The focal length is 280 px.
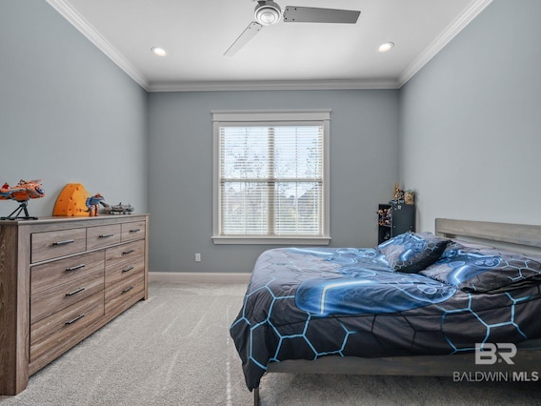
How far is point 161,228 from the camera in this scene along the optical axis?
3952 mm

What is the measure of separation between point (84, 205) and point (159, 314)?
1.26m

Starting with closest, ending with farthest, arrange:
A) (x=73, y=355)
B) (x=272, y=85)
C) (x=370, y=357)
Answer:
(x=370, y=357)
(x=73, y=355)
(x=272, y=85)

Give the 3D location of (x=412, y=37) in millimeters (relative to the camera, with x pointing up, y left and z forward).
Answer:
(1702, -1466, 2876)

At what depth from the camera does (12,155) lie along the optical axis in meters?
1.95

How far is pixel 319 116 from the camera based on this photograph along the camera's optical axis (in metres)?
3.89

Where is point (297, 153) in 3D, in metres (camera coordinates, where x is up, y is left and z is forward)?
(0.70, -0.39, 3.94)

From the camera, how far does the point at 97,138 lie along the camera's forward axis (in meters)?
2.88

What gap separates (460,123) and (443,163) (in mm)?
433

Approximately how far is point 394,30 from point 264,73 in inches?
62.4

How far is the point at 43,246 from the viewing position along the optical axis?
5.65 feet

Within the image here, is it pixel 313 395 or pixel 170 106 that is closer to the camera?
pixel 313 395

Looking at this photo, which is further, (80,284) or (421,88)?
(421,88)

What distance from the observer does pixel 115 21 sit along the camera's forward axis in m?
2.57

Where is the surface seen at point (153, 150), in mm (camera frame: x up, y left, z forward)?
(766, 1691, 3979)

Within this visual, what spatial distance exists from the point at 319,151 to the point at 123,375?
10.8 ft

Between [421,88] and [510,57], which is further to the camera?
[421,88]

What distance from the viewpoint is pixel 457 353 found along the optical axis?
1.42 meters

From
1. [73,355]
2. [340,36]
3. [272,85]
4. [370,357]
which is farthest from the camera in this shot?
[272,85]

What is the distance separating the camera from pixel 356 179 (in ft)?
12.8

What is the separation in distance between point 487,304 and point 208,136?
3532 mm

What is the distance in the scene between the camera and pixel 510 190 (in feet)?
6.75

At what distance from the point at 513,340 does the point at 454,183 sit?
1.65m
